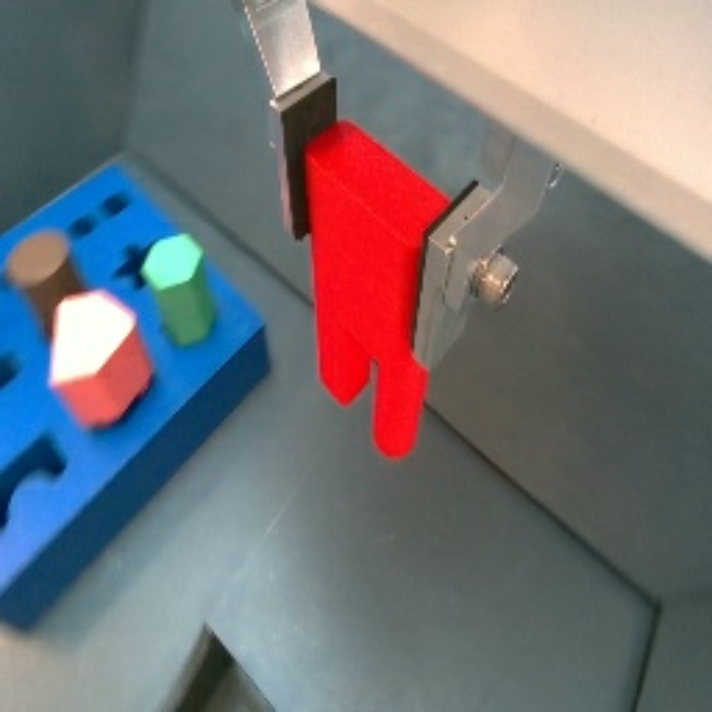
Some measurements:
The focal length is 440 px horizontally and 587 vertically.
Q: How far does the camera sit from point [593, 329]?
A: 12.3 inches.
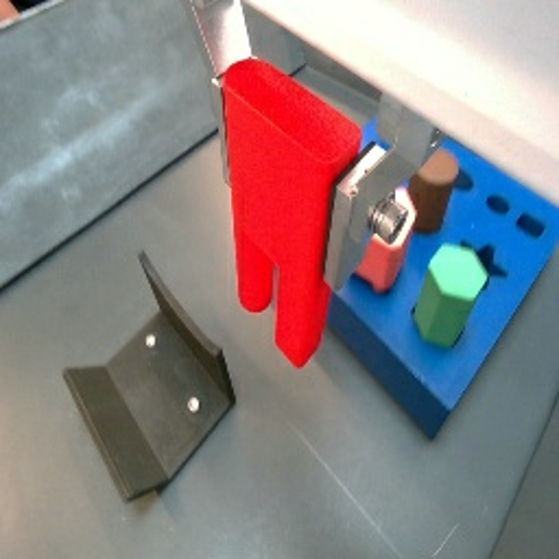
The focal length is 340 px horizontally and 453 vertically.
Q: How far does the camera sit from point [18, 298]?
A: 16.1 inches.
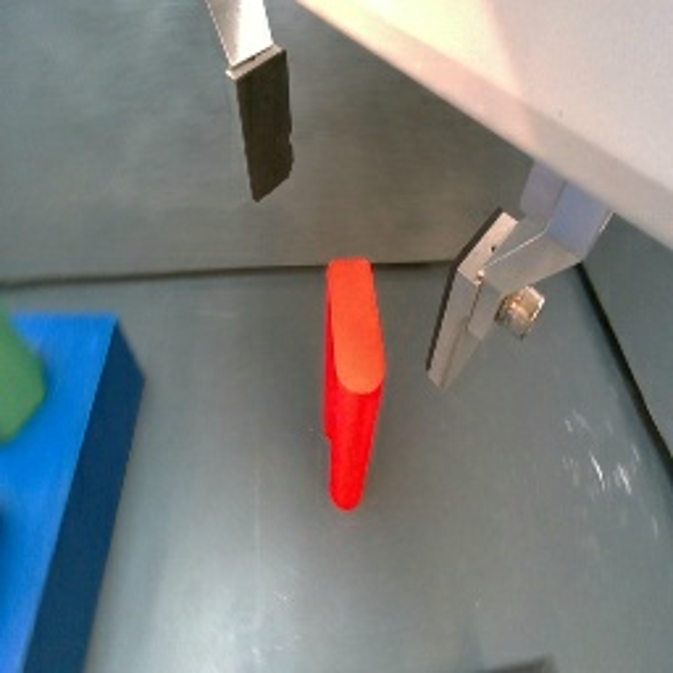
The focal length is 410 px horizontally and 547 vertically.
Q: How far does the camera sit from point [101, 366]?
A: 8.6 inches.
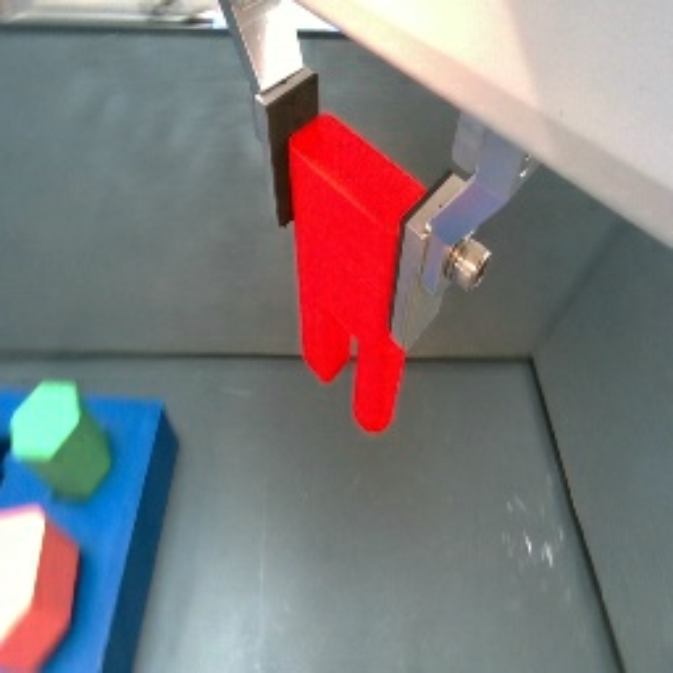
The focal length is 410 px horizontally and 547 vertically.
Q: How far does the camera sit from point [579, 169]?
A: 2.6 inches.
